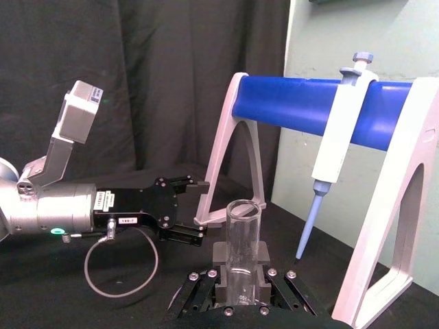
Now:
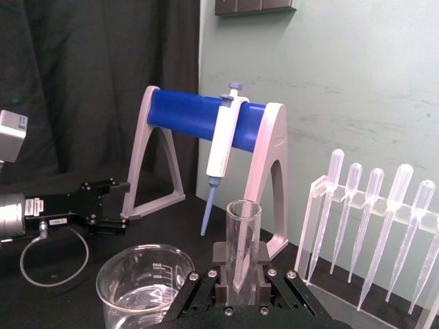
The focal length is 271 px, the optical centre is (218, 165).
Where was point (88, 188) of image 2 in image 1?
[163, 185]
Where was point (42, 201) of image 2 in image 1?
[113, 195]
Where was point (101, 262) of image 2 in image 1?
[170, 274]
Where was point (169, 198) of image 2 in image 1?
[248, 205]
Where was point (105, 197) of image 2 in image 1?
[181, 197]
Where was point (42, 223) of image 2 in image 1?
[111, 220]
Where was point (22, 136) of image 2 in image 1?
[94, 112]
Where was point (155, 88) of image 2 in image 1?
[243, 75]
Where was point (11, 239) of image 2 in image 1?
[80, 235]
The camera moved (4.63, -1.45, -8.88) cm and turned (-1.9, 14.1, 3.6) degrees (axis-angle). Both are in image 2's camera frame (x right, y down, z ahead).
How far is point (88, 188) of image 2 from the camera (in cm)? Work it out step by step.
Match in image 1: (163, 185)
Lens distortion: small
With the camera's turn undone = (163, 185) rotated by (1.9, -14.1, -3.6) degrees = (90, 183)
Parallax in y = 183 - 188 = -5 px, too small to triangulate
Depth by eye ≈ 43.0 cm
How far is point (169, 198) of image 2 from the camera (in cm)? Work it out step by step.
Match in image 1: (248, 205)
Lens distortion: small
With the camera's turn undone = (248, 205) rotated by (1.9, -14.1, -3.6) degrees = (183, 196)
Parallax in x = 183 - 169 = 14 px
Pixels from centre = 183 - 218 = -35 px
Depth = (focal length × move right - pixels from centre × move ahead) / parallax = (271 × 4.63 - (-35) × (-8.88)) / 14 = (1254.73 - 310.8) / 14 = 943.93 / 14 = 67.4 cm
